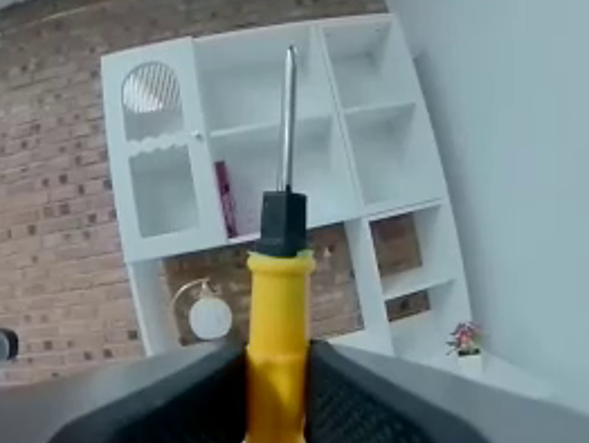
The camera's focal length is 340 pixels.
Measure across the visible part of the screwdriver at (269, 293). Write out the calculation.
Physical span ≈ 1.8 cm
Edges: (249, 293), (305, 295)
Span in pixels = √((305 − 249)² + (295 − 293)²) = 56 px
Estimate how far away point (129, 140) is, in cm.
98.6
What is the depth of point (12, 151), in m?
1.259
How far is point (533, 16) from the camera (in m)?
0.734
